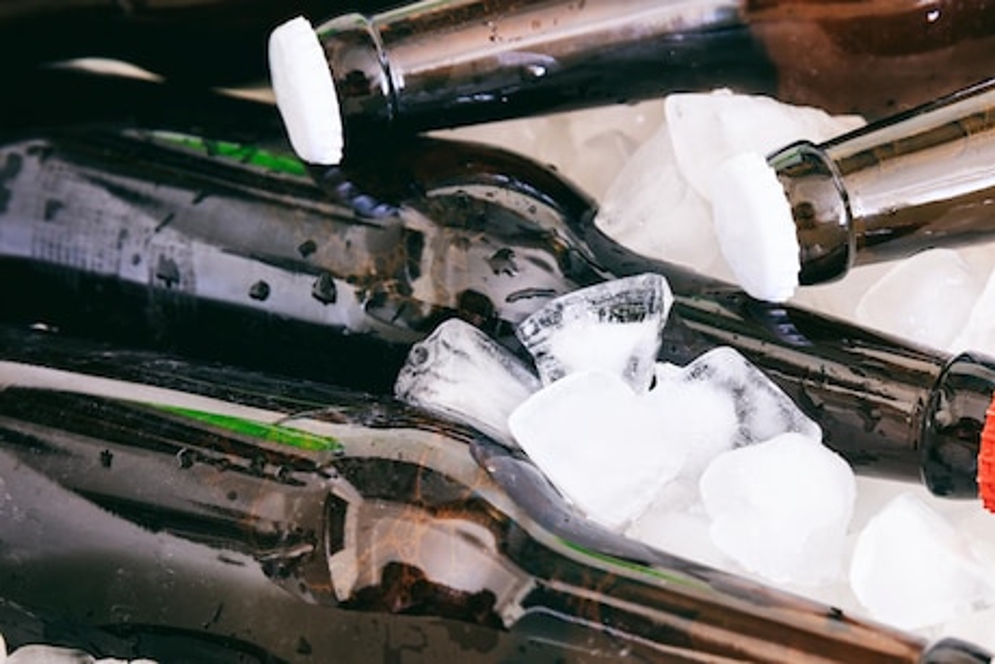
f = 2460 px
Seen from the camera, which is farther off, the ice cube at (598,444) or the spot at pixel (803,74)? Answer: spot at pixel (803,74)
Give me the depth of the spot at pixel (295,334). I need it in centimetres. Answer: 56.4
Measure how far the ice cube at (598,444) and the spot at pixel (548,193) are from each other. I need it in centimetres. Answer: 9.3
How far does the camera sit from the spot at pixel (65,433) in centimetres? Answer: 51.7
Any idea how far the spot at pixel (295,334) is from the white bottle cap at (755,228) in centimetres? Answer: 11.5
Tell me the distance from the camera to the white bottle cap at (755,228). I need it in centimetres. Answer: 52.2
